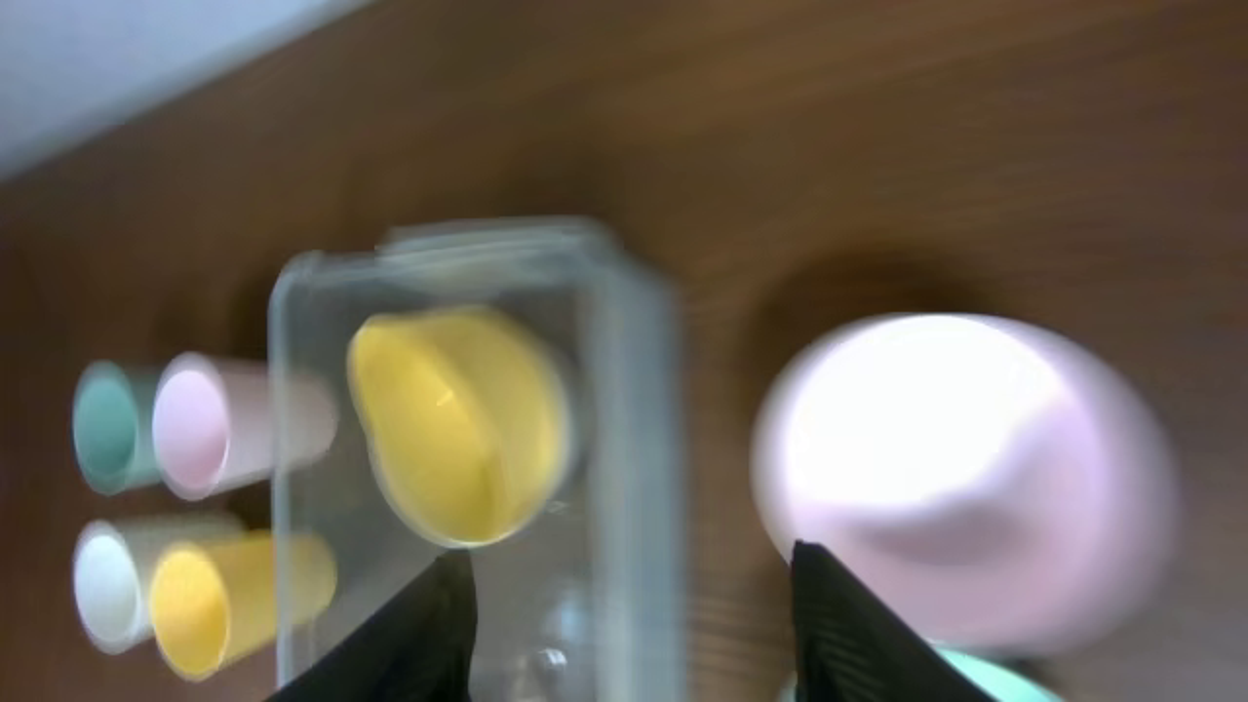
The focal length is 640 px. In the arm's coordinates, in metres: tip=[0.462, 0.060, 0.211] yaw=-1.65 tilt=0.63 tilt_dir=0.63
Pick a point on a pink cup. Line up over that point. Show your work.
Pink cup: pixel (215, 435)
Going straight down, the gripper lands at: (824, 442)
Error right in the image ≈ -0.360 m
Error up in the image ≈ -0.010 m
Image right, in the arm's axes = (cos(yaw), sin(yaw)) = (cos(-1.65), sin(-1.65)) = (-0.079, -0.997)
Image up, in the arm's axes = (-sin(yaw), cos(yaw)) = (0.997, -0.079)
Move = error right * image right + error up * image up = -0.360 * (-0.079, -0.997) + (-0.010) * (0.997, -0.079) = (0.018, 0.360) m
Target = tip + move = (0.462, 0.060) + (0.018, 0.360) = (0.480, 0.420) m
Distance to move = sqrt(0.018^2 + 0.360^2) = 0.360 m
Lined up to begin with (within 0.02 m)? 0.360 >= 0.02, so no
